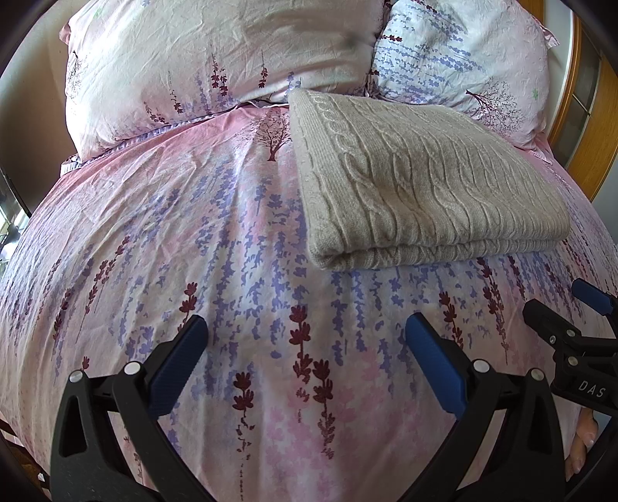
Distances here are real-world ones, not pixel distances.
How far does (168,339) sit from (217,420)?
5.0 cm

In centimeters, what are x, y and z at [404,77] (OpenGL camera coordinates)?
(13.4, 24.3, -24.4)

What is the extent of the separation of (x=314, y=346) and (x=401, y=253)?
6.6cm

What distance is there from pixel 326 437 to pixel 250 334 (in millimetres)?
60

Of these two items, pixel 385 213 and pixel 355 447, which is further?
pixel 385 213

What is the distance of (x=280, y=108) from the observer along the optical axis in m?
0.277

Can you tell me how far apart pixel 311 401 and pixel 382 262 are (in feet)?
0.257

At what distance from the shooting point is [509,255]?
137 mm

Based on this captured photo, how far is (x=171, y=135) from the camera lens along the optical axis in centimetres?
25.2

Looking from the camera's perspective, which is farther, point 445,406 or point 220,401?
point 220,401

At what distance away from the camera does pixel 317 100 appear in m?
0.158

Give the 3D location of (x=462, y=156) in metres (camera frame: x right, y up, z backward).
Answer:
(0.107, 0.066, -0.129)

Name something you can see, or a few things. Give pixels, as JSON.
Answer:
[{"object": "beige cable-knit sweater", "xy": [417, 185]}]

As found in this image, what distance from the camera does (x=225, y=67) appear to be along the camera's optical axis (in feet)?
0.668

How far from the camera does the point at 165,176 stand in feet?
0.635

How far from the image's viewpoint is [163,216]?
160 millimetres

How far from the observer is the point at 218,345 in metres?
0.105

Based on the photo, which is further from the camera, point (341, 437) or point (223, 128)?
point (223, 128)
